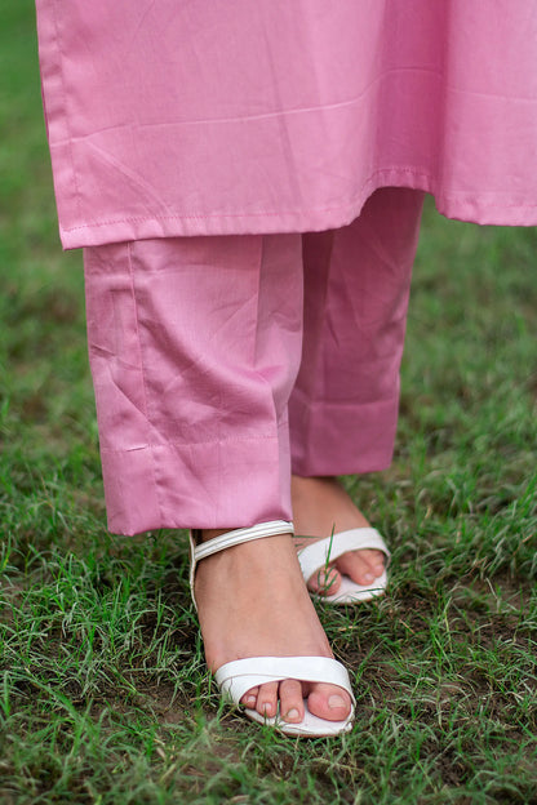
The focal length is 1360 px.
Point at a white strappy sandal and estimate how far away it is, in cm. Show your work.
Location: (273, 665)
Edge pixels: (221, 536), (311, 734)
Size in pixels = √((311 − 221)² + (734 − 536)²) = 217 px
Physical size ≈ 16.7 cm
Depth = focal length × physical size / size in pixels = 1360 × 16.7 / 217 = 104.7 cm
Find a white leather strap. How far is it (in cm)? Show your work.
Location: (279, 672)
Edge pixels: (214, 676), (346, 670)
Size in pixels = √((346 − 214)² + (676 − 670)²) = 132 px
Physical size ≈ 10.1 cm
Depth = focal length × physical size / size in pixels = 1360 × 10.1 / 132 = 104.1 cm
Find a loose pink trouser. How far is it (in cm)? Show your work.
Location: (245, 364)
Edge pixels: (103, 470), (418, 225)
Size in pixels = √((418 − 103)² + (470 − 225)²) = 399 px
Physical size ≈ 30.5 cm
Depth = focal length × physical size / size in pixels = 1360 × 30.5 / 399 = 104.0 cm
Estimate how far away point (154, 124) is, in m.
0.959
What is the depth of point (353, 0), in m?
0.945
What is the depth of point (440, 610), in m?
1.176
